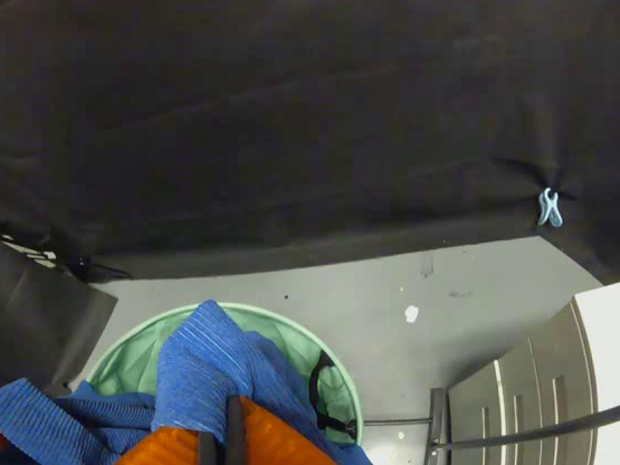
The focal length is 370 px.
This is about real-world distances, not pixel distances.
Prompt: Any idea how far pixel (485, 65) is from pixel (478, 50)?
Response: Approximately 41 millimetres.

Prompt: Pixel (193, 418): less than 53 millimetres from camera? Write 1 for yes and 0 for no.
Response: 0

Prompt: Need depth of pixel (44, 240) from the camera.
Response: Approximately 793 millimetres.

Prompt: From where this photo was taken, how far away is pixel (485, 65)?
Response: Approximately 598 millimetres.

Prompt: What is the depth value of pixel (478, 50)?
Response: Approximately 570 millimetres.

